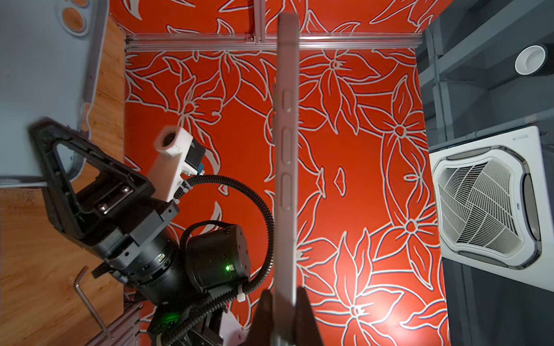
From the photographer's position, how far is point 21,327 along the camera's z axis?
13.10 inches

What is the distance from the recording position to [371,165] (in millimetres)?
714

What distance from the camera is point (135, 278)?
0.710 ft

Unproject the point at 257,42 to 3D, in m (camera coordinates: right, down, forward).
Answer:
(-0.061, -0.391, 0.709)

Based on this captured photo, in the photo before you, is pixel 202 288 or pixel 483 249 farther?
pixel 483 249

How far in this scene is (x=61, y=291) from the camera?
1.307 feet

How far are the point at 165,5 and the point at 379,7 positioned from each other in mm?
590

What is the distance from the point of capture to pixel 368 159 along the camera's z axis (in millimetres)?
716

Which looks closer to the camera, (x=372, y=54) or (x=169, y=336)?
(x=169, y=336)

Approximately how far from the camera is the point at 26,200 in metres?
0.35

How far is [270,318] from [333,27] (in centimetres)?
80.4

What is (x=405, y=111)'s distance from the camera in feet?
2.42

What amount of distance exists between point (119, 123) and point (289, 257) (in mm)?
674

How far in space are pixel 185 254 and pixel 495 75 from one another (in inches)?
132.45

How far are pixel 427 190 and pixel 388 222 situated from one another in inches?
6.58

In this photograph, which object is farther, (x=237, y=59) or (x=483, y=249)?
(x=483, y=249)

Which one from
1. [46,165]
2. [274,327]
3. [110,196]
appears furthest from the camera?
[110,196]

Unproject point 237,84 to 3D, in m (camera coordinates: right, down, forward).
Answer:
(-0.127, -0.267, 0.720)

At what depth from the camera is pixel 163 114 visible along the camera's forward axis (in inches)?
27.45

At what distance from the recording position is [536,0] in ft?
5.01

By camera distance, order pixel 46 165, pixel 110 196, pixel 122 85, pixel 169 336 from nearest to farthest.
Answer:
pixel 46 165, pixel 110 196, pixel 169 336, pixel 122 85

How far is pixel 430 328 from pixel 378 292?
0.617 feet

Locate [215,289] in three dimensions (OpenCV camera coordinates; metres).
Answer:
(-0.067, 0.119, 0.243)
